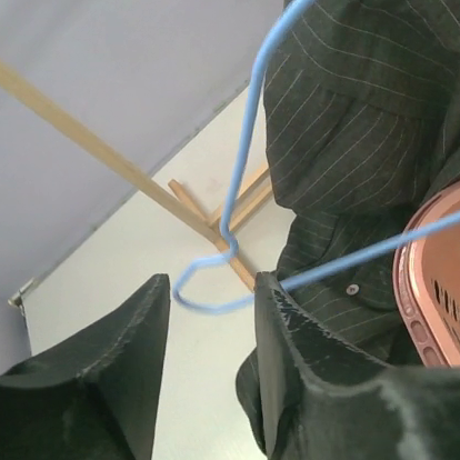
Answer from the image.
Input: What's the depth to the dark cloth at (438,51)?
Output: 220 mm.
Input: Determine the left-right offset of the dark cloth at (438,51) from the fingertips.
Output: 113 mm right.
